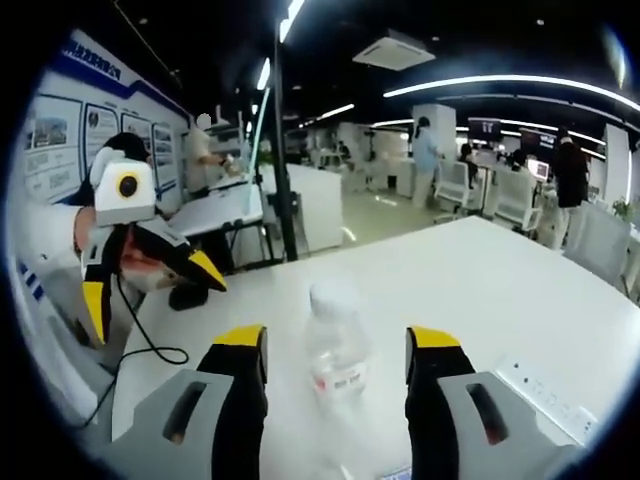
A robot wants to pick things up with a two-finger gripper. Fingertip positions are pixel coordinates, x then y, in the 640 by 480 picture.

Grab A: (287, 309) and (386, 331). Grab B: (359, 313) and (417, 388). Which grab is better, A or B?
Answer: A

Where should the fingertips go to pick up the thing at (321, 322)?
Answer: [[297, 318], [368, 331]]

